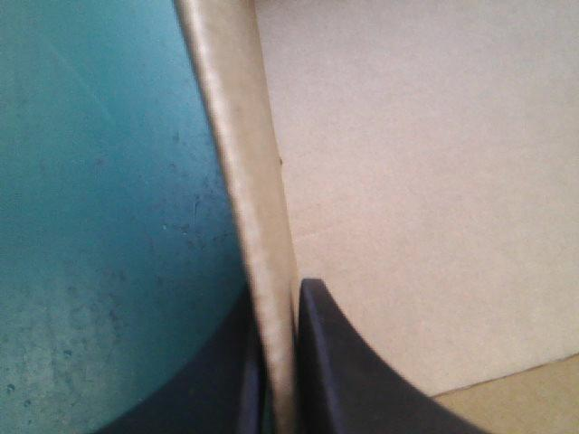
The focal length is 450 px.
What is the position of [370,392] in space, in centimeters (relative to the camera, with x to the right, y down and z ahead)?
(1.3, 3.0, 6.8)

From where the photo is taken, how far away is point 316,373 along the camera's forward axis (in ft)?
0.26

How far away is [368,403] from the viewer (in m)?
0.07

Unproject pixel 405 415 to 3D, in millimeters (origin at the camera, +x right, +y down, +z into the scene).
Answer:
(16, 30, 62)

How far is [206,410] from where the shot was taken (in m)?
0.06

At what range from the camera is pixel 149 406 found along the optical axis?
0.07 m

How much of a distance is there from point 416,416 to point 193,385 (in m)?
0.03

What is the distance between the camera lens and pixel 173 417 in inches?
2.39

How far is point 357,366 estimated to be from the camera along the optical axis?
0.08 meters

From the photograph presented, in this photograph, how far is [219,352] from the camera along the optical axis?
8.1 cm

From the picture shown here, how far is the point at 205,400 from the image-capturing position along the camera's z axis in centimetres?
6.6

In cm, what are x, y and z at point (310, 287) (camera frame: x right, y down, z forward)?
(0.6, 2.3, 10.9)

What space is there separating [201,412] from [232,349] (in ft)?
0.07

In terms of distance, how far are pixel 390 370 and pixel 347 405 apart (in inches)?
0.57

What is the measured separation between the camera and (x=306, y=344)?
9.5 cm
